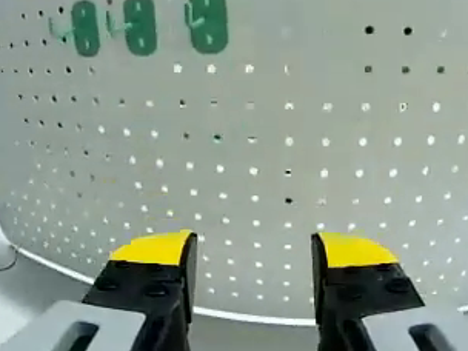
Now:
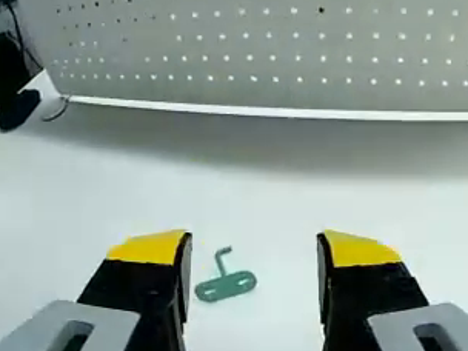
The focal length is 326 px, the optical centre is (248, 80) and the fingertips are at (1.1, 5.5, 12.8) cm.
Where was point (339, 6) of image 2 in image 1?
[311, 198]
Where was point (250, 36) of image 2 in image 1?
[206, 222]
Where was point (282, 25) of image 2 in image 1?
[242, 213]
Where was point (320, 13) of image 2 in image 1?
[288, 203]
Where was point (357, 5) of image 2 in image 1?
[333, 196]
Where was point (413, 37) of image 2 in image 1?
[395, 225]
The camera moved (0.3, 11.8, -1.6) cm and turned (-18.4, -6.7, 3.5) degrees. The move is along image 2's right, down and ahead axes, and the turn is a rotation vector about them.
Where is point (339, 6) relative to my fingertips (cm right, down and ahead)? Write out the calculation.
Same point in image 1: (311, 198)
Lens distortion: too large to triangulate
Estimated depth ~ 28.3 cm
Right of the camera ~ 8.2 cm
Down from the camera ~ -6.7 cm
From the fingertips = (right, down, depth) - fingertips = (8.2, -6.7, 28.3) - (1.1, 5.5, 12.8) = (7.1, -12.2, 15.5) cm
Between the fingers? no
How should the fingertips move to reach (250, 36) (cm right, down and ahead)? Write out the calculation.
Same point in image 1: (206, 222)
Lens distortion: too large to triangulate
Estimated depth ~ 32.5 cm
Right of the camera = (x - centre x) * depth / focal length = (250 - 248) * 32.5 / 326 = 0.2 cm
Down from the camera = (y - centre y) * depth / focal length = (36 - 80) * 32.5 / 326 = -4.4 cm
From the fingertips = (right, down, depth) - fingertips = (0.2, -4.4, 32.5) - (1.1, 5.5, 12.8) = (-0.9, -9.9, 19.7) cm
Between the fingers? no
